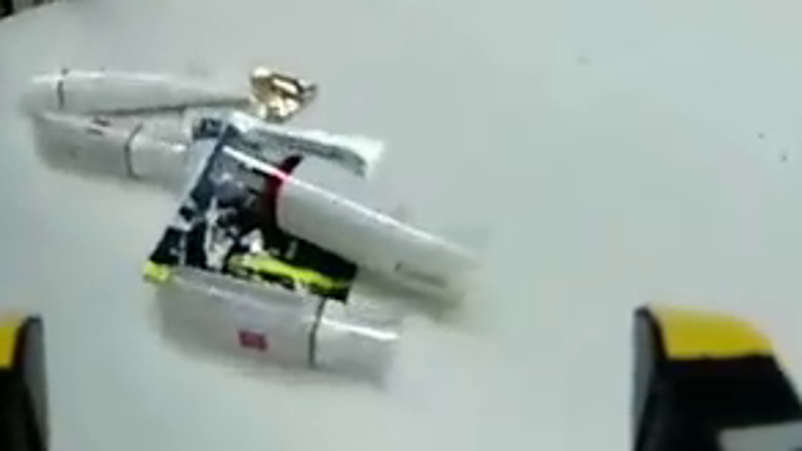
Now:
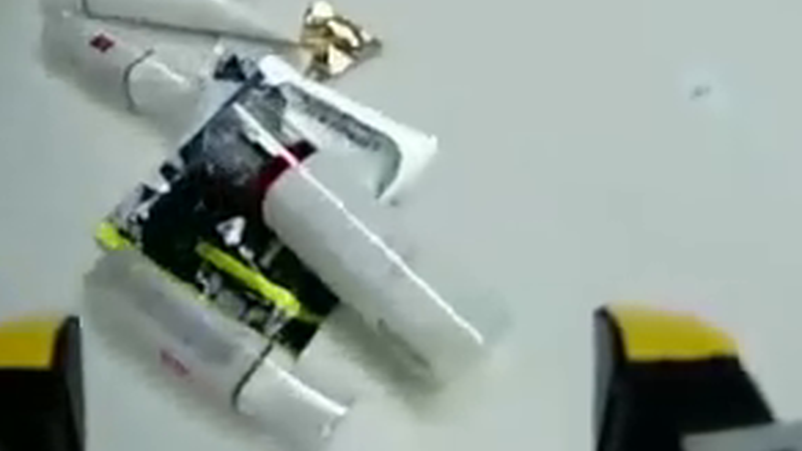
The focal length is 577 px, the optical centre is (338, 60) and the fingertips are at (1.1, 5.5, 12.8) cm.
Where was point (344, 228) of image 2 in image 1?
[344, 211]
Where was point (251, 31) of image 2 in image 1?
[210, 99]
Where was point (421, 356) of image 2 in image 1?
[438, 281]
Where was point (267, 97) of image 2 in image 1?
[244, 141]
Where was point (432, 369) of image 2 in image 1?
[449, 289]
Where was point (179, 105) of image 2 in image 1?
[174, 164]
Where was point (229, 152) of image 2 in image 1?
[232, 184]
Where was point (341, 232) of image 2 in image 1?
[344, 214]
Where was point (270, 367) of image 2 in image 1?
[327, 324]
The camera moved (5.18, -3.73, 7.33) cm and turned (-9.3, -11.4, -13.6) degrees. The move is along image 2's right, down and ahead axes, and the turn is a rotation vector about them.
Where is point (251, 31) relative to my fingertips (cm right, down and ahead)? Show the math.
Same point in image 1: (210, 99)
Lens distortion: small
Corrected for the turn = (210, 99) rotated by (9.3, 11.4, 13.6) degrees = (331, -11)
Parallax in x = 331 - 251 = 80 px
Pixels from centre = 331 - 338 = -7 px
Depth = (focal length * move right - pixels from centre * move ahead) / parallax = (577 * 5.18 - (-7) * 7.33) / 80 = (2988.86 - (-51.31)) / 80 = 3040.17 / 80 = 38.0 cm
Right of the camera = (x - centre x) * depth / focal length = (251 - 338) * 38.0 / 577 = -5.7 cm
Down from the camera = (y - centre y) * depth / focal length = (31 - 60) * 38.0 / 577 = -1.9 cm
From the fingertips = (right, down, depth) - fingertips = (-5.7, -1.9, 38.0) - (1.1, 5.5, 12.8) = (-6.8, -7.4, 25.2) cm
Would the fingertips close on that exact spot? no
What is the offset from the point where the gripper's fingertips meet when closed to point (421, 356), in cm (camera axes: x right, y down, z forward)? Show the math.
Same point in image 1: (438, 281)
Lens distortion: too large to triangulate
Estimated depth: about 21.5 cm
Right of the camera: about 3.5 cm
Down from the camera: about 12.3 cm
From the fingertips = (right, down, depth) - fingertips = (3.5, 12.3, 21.5) - (1.1, 5.5, 12.8) = (2.4, 6.8, 8.7) cm
Would the fingertips close on that exact spot? no
